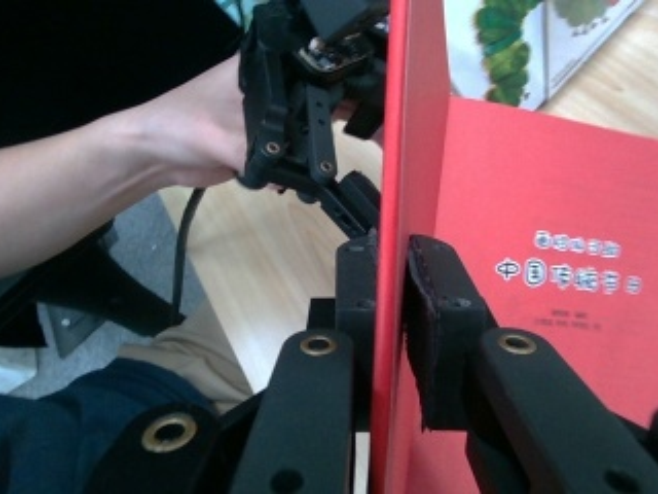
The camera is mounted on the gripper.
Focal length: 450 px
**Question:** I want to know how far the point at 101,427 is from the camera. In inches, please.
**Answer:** roughly 14.7 in

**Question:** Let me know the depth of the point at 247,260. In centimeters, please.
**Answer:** roughly 46.3 cm

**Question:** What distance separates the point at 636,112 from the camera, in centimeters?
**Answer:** roughly 34.1 cm

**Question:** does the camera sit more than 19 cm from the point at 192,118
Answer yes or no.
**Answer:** yes

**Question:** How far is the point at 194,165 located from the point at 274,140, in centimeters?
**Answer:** roughly 11.5 cm

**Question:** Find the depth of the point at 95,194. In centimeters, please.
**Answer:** roughly 30.4 cm

